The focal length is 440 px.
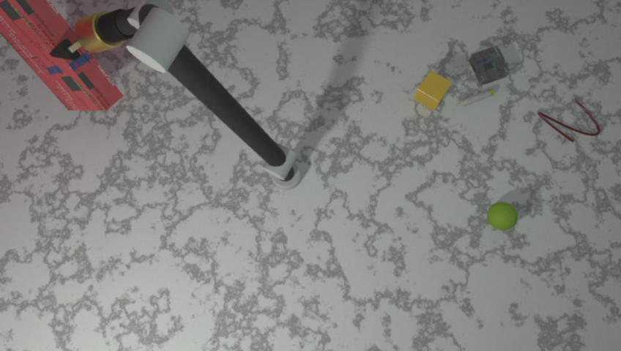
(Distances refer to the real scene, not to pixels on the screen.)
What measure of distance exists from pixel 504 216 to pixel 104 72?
3.018ft

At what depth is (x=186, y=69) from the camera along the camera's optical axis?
58.1 centimetres

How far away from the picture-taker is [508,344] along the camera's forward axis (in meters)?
0.945

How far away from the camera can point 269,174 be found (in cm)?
105.9

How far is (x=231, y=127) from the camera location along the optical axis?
72.9cm

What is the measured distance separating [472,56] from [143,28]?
31.94 inches

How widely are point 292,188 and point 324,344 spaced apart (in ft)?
1.173

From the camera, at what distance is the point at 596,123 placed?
3.394 feet

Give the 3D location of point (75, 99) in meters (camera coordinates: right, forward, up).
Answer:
(-0.537, 0.995, 0.174)

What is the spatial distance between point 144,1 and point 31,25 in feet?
0.902

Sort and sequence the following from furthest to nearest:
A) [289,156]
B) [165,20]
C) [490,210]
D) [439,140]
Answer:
[439,140] > [490,210] > [289,156] > [165,20]

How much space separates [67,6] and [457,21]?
1.046 metres

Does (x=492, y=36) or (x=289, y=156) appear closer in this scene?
(x=289, y=156)

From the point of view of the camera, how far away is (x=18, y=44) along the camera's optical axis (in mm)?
940

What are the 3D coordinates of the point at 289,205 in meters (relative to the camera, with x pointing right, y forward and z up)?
(-0.050, 1.039, -0.072)

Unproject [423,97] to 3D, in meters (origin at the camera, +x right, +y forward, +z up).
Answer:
(0.270, 1.041, 0.186)

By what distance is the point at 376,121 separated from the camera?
3.518ft

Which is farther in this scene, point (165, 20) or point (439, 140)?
point (439, 140)

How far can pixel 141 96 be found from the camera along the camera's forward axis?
1124mm

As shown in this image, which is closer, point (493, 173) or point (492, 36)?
point (493, 173)

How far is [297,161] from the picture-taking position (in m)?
1.062

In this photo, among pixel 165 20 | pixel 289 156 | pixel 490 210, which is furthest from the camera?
pixel 490 210

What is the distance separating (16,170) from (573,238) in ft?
4.420
